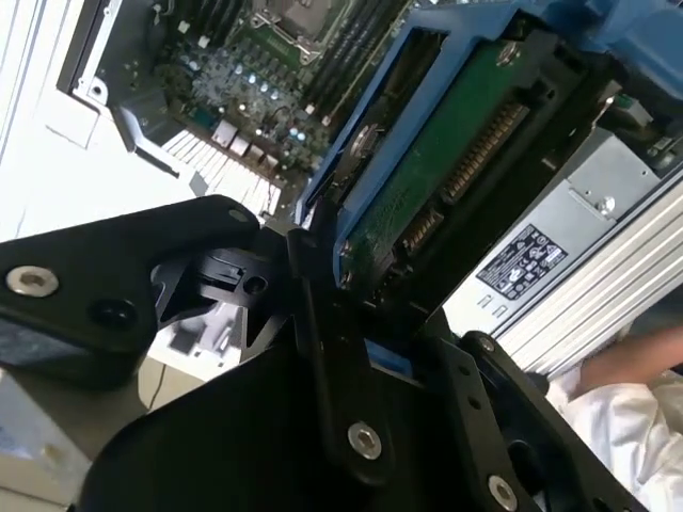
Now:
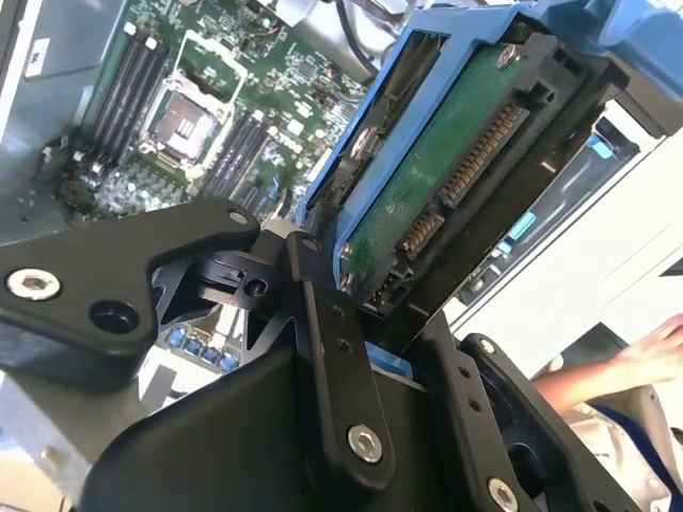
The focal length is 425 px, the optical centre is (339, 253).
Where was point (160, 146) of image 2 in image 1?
[276, 19]
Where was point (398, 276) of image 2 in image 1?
moved
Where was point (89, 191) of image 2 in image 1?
[186, 78]
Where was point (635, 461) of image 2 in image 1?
out of view
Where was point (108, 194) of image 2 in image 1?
[208, 82]
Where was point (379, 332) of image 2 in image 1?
moved
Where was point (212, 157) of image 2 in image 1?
[335, 34]
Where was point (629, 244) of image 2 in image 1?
out of view
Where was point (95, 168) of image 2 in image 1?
[201, 42]
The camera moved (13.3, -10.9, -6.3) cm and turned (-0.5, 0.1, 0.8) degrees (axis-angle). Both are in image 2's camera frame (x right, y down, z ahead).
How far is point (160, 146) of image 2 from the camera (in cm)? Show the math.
In image 1: (276, 19)
Lens distortion: small
Corrected for the turn = (276, 19) rotated by (0.5, -0.1, -0.8) degrees = (272, 15)
Disparity in y = 15 − 146 = -131 px
Pixels from centre = 15 − 253 = -238 px
Depth = (focal length × move down − pixels from centre × move ahead) ÷ disparity = (425 × (-10.9) − (-238) × (-6.3)) ÷ (-131) = (-4632.5 − 1499.4) ÷ (-131) = -6131.9 ÷ (-131) = 46.8 cm
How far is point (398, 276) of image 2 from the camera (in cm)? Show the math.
In image 1: it moved, so can't triangulate
Depth by eye ≈ 10.6 cm
